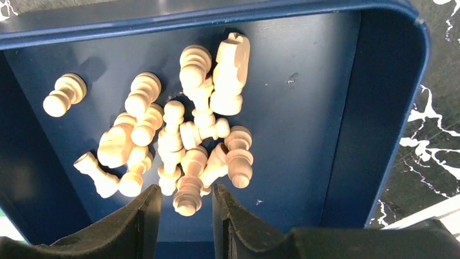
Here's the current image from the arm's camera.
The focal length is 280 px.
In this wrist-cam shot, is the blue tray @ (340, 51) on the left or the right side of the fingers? right
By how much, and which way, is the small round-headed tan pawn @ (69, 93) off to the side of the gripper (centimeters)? left 6.0 centimeters
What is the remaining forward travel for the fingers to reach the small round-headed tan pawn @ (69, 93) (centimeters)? 3.8 centimeters
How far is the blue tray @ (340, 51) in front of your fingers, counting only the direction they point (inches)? 1.8 inches
